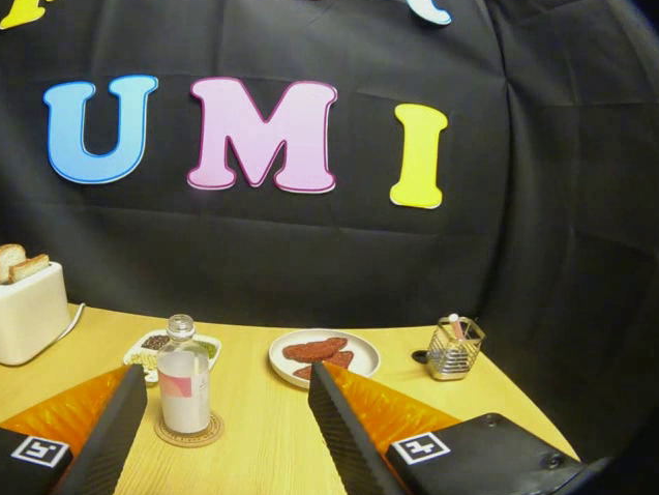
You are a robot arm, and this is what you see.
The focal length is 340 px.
The round coaster near x=195, y=440 is at a depth of 12 inches.
The plate near x=285, y=366 has a depth from the camera of 19 inches.
The segment joining the white toaster near x=16, y=314 and the round coaster near x=195, y=440 has a length of 14 inches.
The camera sees the white toaster near x=16, y=314 at a depth of 14 inches.
Pixel x=311, y=232 is at a depth of 30 inches.
The distance between the camera and pixel x=333, y=2 comes out to 26 inches.
